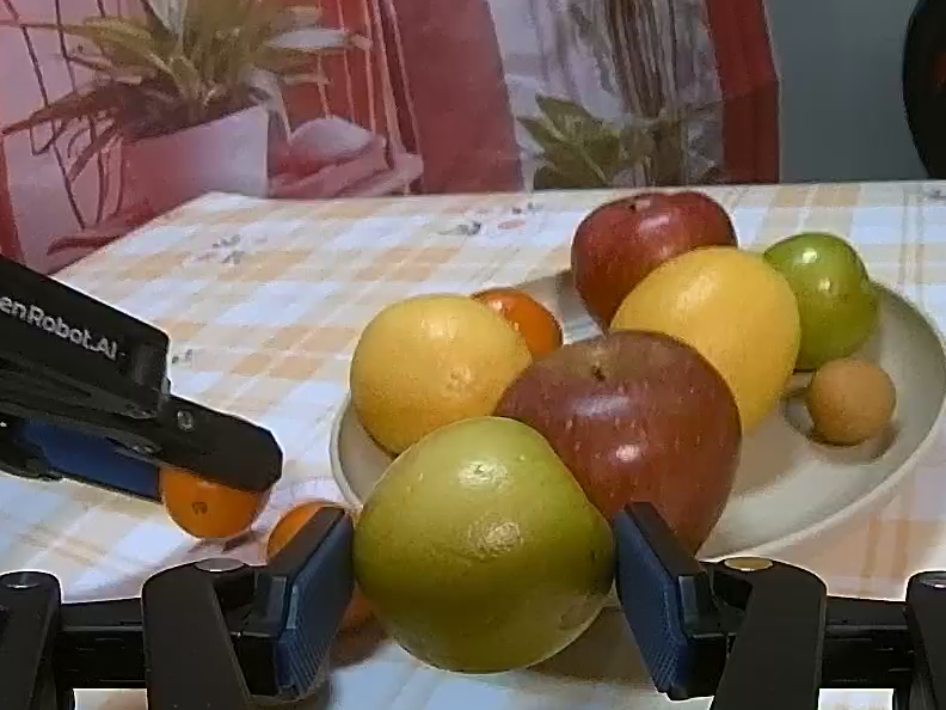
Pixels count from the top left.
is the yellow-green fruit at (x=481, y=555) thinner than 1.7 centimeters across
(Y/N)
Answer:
N
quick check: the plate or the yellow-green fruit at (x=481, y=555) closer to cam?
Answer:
The yellow-green fruit
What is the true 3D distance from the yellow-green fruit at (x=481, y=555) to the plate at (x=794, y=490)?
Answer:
14.8 centimeters
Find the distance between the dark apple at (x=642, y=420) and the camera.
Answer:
19.2 centimeters
